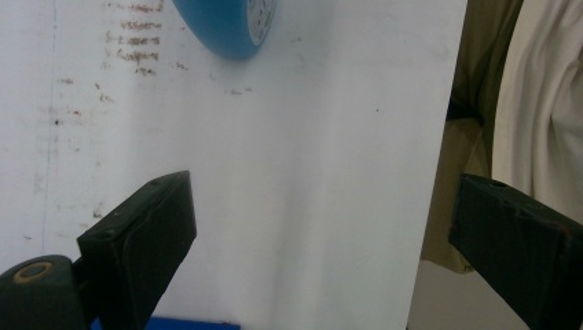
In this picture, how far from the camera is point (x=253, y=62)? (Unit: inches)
Point (x=253, y=62) sits about 8.7 inches away.

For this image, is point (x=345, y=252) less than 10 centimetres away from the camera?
no

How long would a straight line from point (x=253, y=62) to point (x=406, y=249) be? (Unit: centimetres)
Estimated: 18.8 centimetres.

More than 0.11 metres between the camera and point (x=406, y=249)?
yes

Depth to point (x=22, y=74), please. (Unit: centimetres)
Depth: 22.0 centimetres.

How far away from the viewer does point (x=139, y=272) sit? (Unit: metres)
Somewhere near 0.065 metres.

